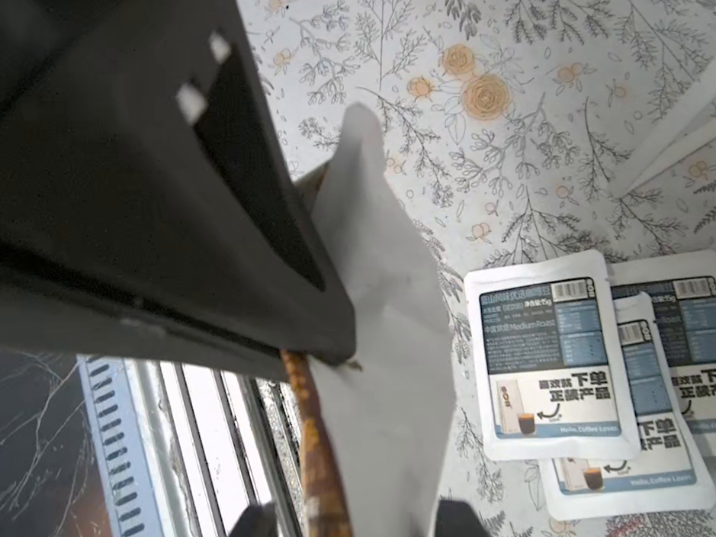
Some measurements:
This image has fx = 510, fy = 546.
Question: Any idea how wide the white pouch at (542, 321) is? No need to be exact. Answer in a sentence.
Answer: The breadth of the white pouch at (542, 321) is about 0.10 m.

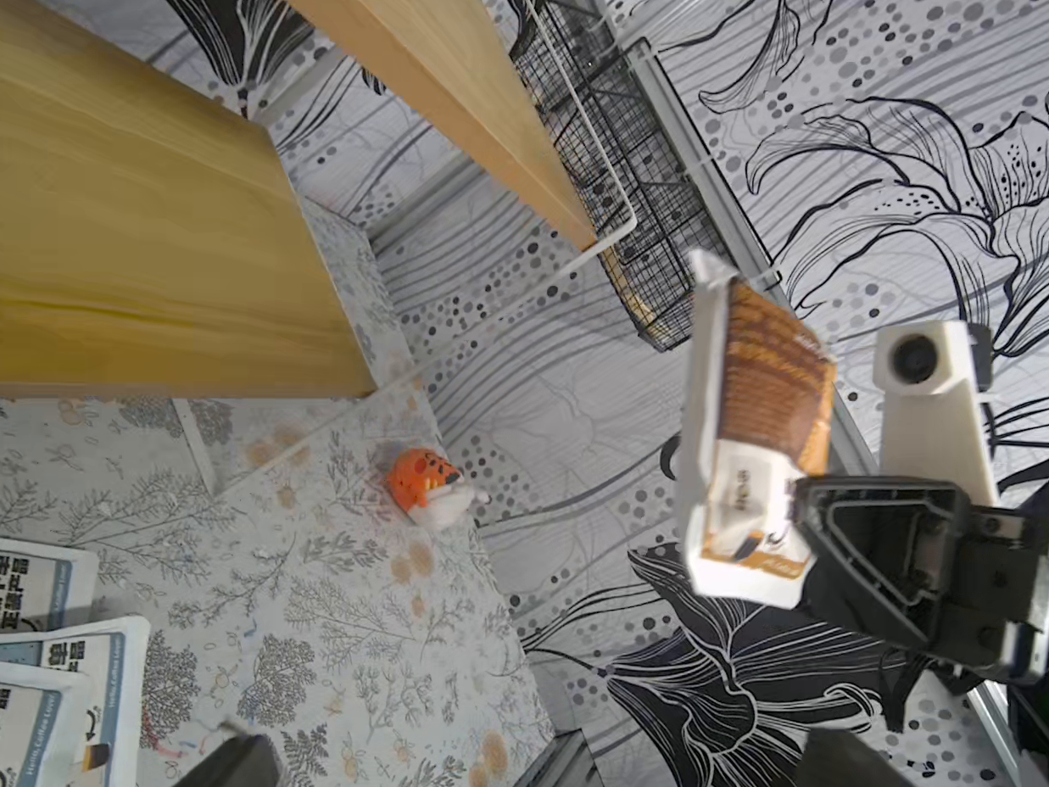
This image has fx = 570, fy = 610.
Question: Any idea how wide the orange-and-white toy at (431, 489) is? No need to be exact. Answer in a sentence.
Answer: The breadth of the orange-and-white toy at (431, 489) is about 0.09 m.

